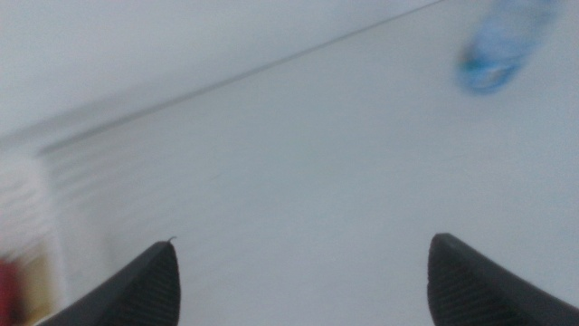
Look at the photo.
What planar move lines the claw up with the bottle near (493,59), no forward motion? Roughly is fine.
22 centimeters right; 2 centimeters up
How far forward is the bottle near (493,59), measured from the fingertips along where the gripper points? Roughly is fine.
roughly 35 centimeters
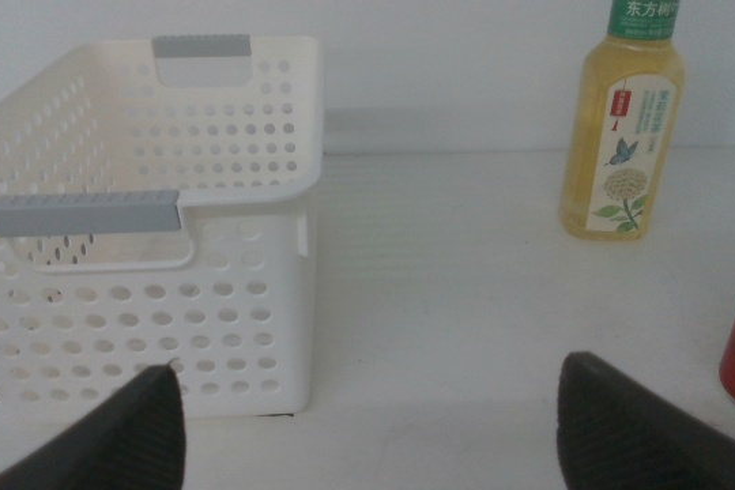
What planar move lines the claw up with the bottle near (633,66), no forward motion? Roughly is fine.
18 centimeters right; 4 centimeters up
How far forward is the bottle near (633,66), measured from the fingertips along where the gripper points? Roughly is fine.
roughly 32 centimeters
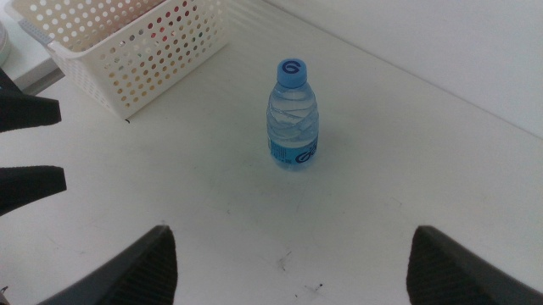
How far forward is the blue label near (291,156), measured from the fingertips along where the gripper points? Roughly is fine.
roughly 37 centimeters
